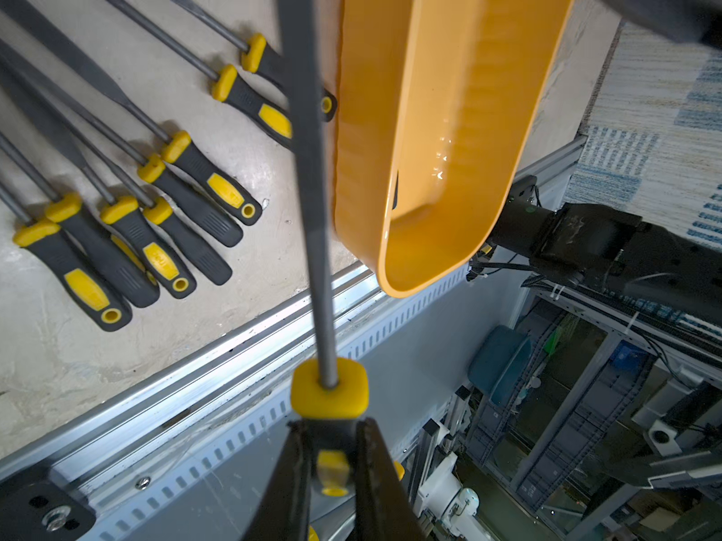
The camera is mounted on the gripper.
- How far does the point at (426, 67) lie from the point of view of this shot (cm)?
- 23.2 cm
- Tell me the distance from the viewpoint to the point at (190, 272). Measure in cm.
- 17.8 cm
- So how far away from us is the point at (433, 420) in this picture (cm)?
- 67.4 cm
- What's the distance to the point at (298, 287) from the camera position (cm)?
- 24.5 cm
- i need the depth for the point at (288, 249)
Measure in cm.
- 22.1 cm
